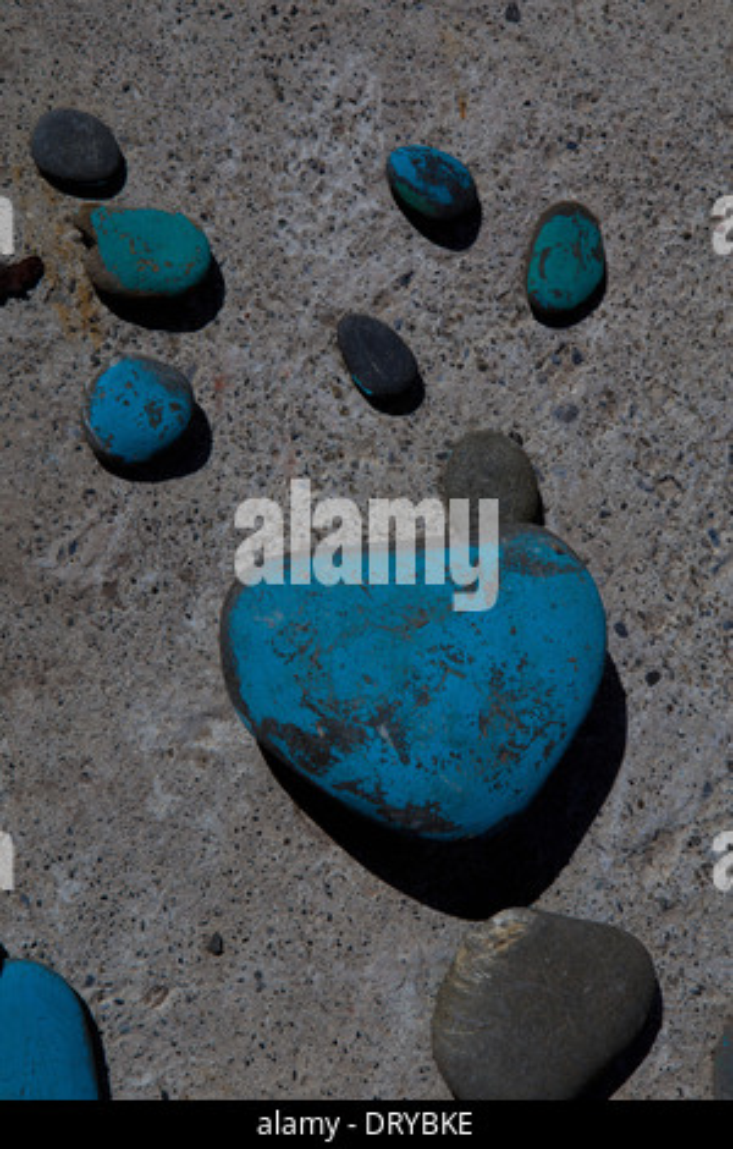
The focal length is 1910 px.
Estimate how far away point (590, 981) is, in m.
0.682
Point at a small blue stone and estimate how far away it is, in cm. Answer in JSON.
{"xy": [142, 253], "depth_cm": 68.9}
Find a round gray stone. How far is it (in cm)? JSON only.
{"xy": [538, 1005], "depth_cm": 67.5}
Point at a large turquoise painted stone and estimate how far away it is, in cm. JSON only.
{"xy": [421, 683], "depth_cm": 65.4}
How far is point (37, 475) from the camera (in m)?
0.702
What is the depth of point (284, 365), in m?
0.713
